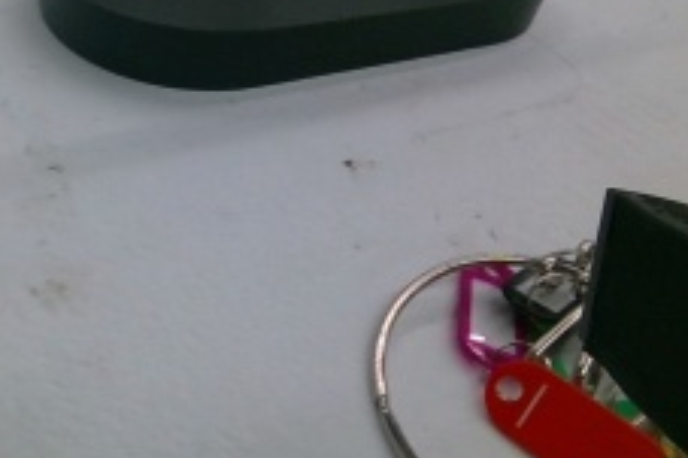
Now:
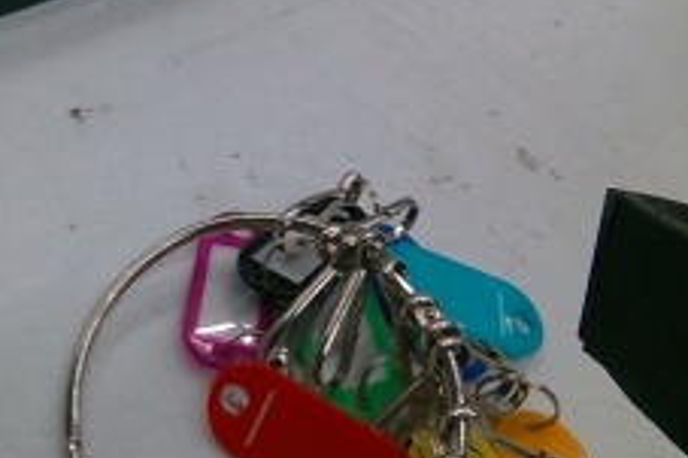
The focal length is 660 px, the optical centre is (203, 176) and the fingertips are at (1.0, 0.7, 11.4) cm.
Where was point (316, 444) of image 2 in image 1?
[580, 430]
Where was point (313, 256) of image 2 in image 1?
[569, 294]
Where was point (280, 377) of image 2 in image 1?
[551, 375]
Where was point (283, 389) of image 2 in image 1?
[554, 384]
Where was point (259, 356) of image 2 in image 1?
[529, 359]
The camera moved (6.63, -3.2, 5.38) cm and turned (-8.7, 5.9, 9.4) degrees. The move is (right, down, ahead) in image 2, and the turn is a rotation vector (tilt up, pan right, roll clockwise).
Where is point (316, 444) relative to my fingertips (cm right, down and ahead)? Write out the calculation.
In image 1: (580, 430)
Lens distortion: small
Without the rotation = (580, 430) rotated by (8.7, -5.9, -9.4) degrees = (508, 258)
Shift in x = 508 - 316 = 192 px
Pixels from centre = 508 - 203 = 305 px
Depth = (focal length × move right - pixels from centre × move ahead) / shift = (660 × 6.63 - 305 × 5.38) / 192 = (4375.8 - 1640.9) / 192 = 2734.9 / 192 = 14.2 cm
Right of the camera = (x - centre x) × depth / focal length = (316 - 203) × 14.2 / 660 = 2.4 cm
Down from the camera = (y - centre y) × depth / focal length = (444 - 176) × 14.2 / 660 = 5.8 cm
Offset = (right, down, depth) - fingertips = (2.4, 5.8, 14.2) - (1.0, 0.7, 11.4) = (1.4, 5.1, 2.8) cm
If I closed now, would that point be between the fingertips? no
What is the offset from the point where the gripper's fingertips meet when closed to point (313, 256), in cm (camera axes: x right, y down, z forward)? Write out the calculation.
In image 1: (569, 294)
Lens distortion: small
Without the rotation = (569, 294) rotated by (8.7, -5.9, -9.4) degrees = (488, 137)
Shift in x = 488 - 313 = 175 px
Pixels from centre = 488 - 203 = 285 px
Depth = (focal length × move right - pixels from centre × move ahead) / shift = (660 × 6.63 - 285 × 5.38) / 175 = (4375.8 - 1533.3) / 175 = 2842.5 / 175 = 16.2 cm
Right of the camera = (x - centre x) × depth / focal length = (313 - 203) × 16.2 / 660 = 2.7 cm
Down from the camera = (y - centre y) × depth / focal length = (256 - 176) × 16.2 / 660 = 2.0 cm
Offset = (right, down, depth) - fingertips = (2.7, 2.0, 16.2) - (1.0, 0.7, 11.4) = (1.7, 1.3, 4.8) cm
If I closed now, would that point be between the fingertips? no
